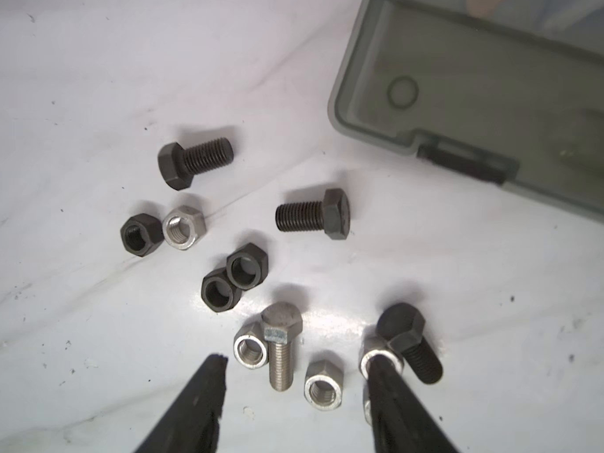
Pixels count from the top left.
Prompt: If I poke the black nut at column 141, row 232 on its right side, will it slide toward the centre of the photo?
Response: no

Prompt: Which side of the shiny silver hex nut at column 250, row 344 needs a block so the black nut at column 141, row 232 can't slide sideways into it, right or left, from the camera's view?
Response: left

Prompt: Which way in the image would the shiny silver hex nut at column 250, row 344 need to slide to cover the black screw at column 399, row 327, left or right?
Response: right

